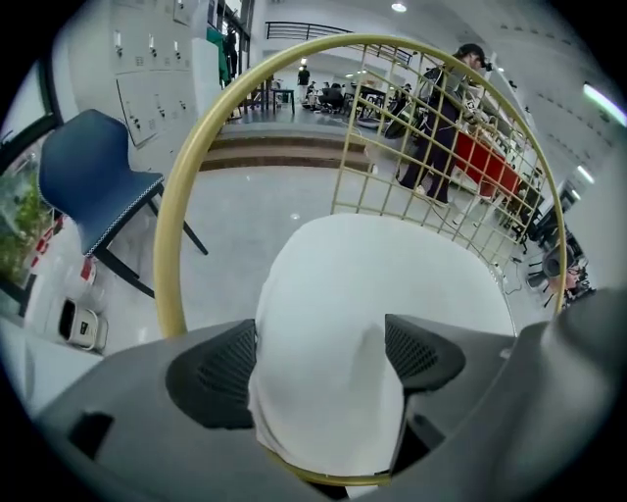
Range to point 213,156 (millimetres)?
1121
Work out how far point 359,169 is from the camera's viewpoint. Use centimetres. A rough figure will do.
140
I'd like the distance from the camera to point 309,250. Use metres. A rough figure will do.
0.12
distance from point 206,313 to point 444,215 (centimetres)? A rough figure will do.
196
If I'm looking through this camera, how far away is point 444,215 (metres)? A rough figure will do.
1.20
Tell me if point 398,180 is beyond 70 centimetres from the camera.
Yes.
